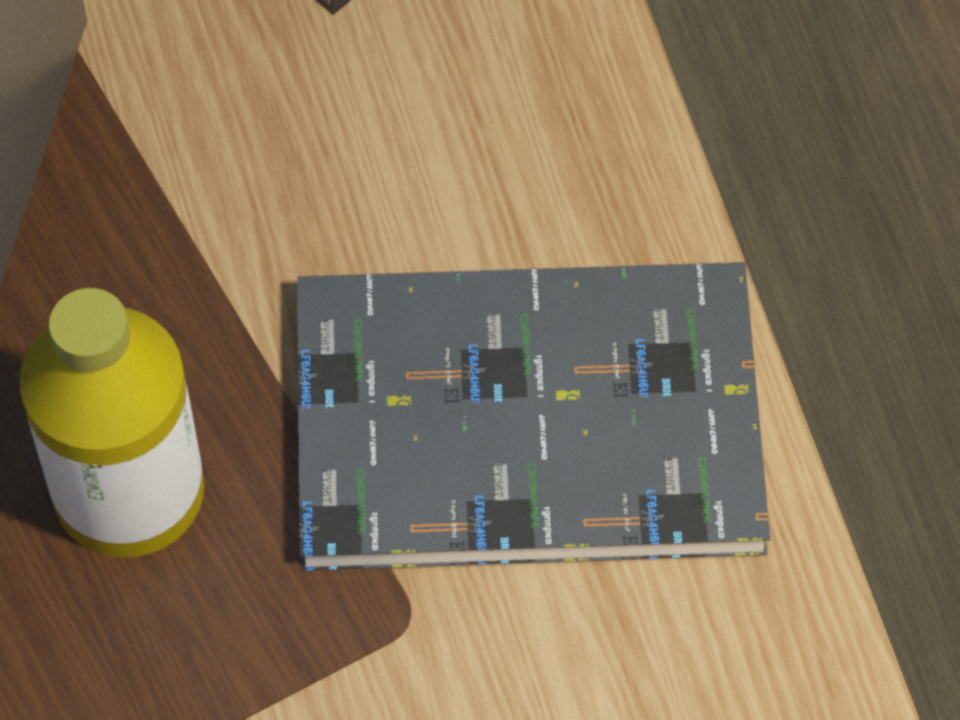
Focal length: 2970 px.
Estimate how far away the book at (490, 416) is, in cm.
128.8
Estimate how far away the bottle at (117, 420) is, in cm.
118.8
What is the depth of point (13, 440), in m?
1.299
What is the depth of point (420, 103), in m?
1.383
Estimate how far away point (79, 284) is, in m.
1.335
